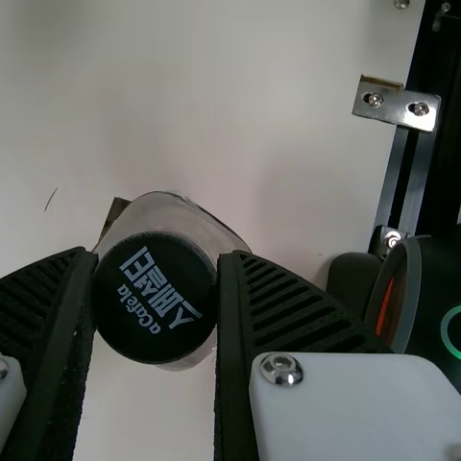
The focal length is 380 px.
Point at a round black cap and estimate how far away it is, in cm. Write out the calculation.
Pixel: (156, 307)
Edge pixels: (154, 232), (154, 363)
Span in pixels = 363 - 232 = 131 px
True span ≈ 4.2 cm
Depth = focal length × true span / span in pixels = 380 × 4.2 / 131 = 12.2 cm
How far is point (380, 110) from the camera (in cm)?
32.7
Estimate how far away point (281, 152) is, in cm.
32.8
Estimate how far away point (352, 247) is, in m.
0.313
